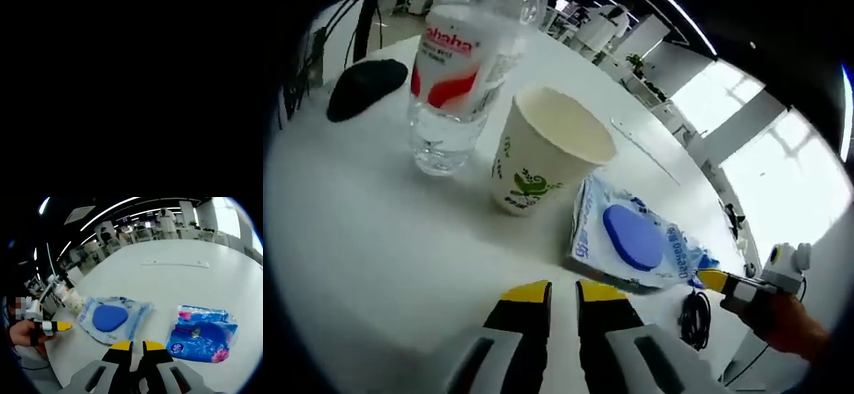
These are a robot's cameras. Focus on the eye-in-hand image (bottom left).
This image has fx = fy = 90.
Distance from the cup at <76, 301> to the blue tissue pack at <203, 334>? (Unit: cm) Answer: roughly 33.7 centimetres
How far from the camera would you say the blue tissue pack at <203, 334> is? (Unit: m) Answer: roughly 0.106 metres
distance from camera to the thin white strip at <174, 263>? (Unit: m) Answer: roughly 0.307 metres
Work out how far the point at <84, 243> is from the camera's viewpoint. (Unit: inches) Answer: roughly 129.1 inches
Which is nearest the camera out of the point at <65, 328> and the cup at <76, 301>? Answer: the point at <65, 328>
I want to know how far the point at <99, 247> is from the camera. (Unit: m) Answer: roughly 3.023 metres
